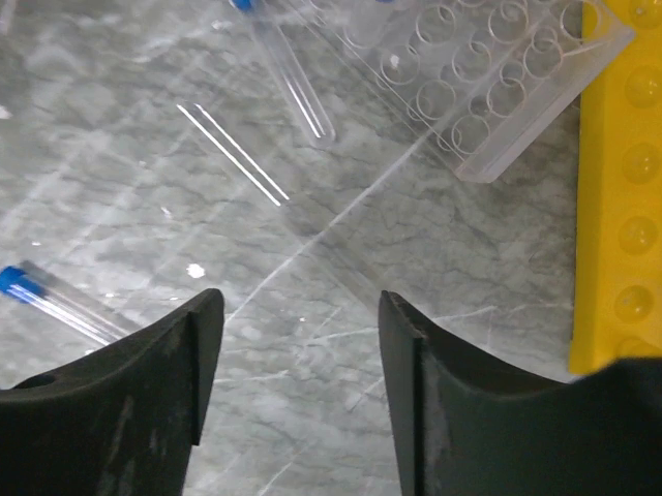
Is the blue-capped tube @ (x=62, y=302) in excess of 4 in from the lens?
Yes.
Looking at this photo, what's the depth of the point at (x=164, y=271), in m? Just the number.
0.21
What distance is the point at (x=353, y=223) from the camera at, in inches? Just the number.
8
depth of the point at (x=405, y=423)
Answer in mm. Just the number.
105
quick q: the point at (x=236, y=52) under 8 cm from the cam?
No.
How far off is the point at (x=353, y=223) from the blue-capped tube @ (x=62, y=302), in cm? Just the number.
14
